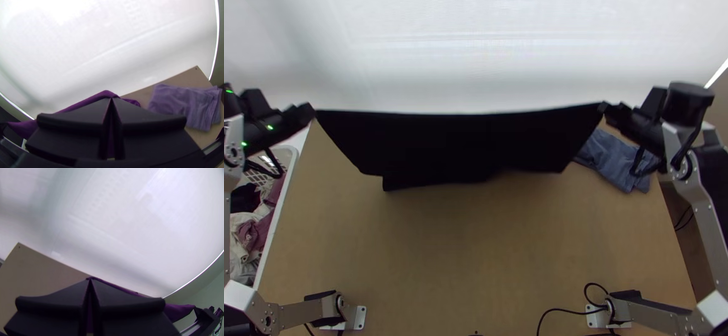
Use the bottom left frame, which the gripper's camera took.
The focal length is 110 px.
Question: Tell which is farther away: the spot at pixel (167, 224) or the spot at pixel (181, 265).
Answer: The spot at pixel (181, 265).

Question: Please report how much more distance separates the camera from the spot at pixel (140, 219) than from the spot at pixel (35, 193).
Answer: 142mm.

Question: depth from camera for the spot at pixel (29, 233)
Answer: 386mm.

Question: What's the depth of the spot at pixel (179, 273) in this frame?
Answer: 761mm.

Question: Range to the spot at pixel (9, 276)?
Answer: 266mm.

